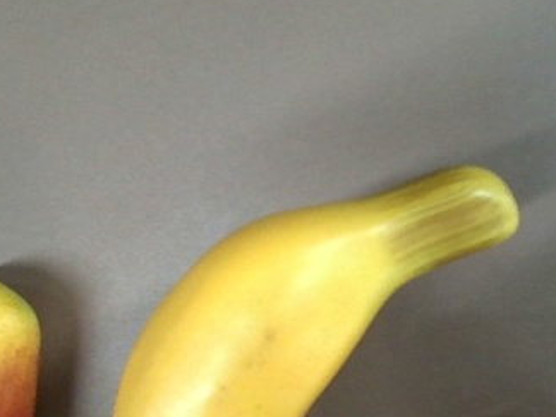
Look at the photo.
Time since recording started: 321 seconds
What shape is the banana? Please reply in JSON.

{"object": "banana", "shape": "curved and elongated, narrowing to a blunt stem"}

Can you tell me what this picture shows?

A smooth yellow banana lies on a plain grey surface, with part of a rounded yellow, green and reddish object showing at the left edge.

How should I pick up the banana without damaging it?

Grip it gently, without squeezing.

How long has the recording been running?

321 seconds

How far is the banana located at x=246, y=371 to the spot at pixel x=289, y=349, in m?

0.010

